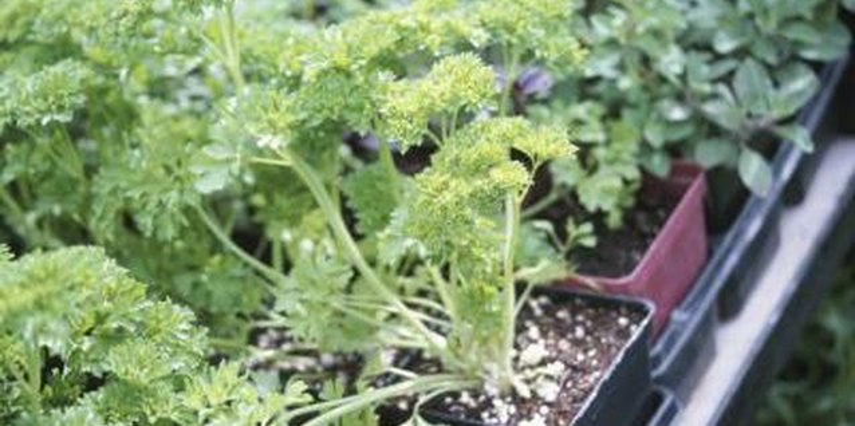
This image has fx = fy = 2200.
(1) Does the spot at pixel (396, 32) fall at a range of less than 200 centimetres from the camera? Return a boolean.
Solution: true
(2) Does the maroon plastic pot at (666, 248) fall at a range of less than 300 centimetres from the camera? Return a boolean.
Solution: true
(3) Does the parsley stem at (355, 252) fall at a range of less than 220 centimetres from the camera? Return a boolean.
Solution: true
(4) Does the spot at pixel (689, 82) fall at a range of less than 60 centimetres from the camera? Return a boolean.
Solution: false
(5) Does the spot at pixel (725, 216) fall at a range of less than 60 centimetres from the camera? Return a boolean.
Solution: false
(6) Does the spot at pixel (700, 361) fall at a range of less than 50 centimetres from the camera? Return a boolean.
Solution: false
(7) Find the real distance, not the image one, between the parsley stem at (355, 252) and the maroon plastic pot at (666, 248). Roughly is fine. Reply in plain English.
Solution: About 17 centimetres, straight-line.
(8) If you measured straight from the spot at pixel (700, 361) to the spot at pixel (689, 82) with a ruler, what would you get? Roughly is fine. Reply in plain English.
Solution: ~16 centimetres
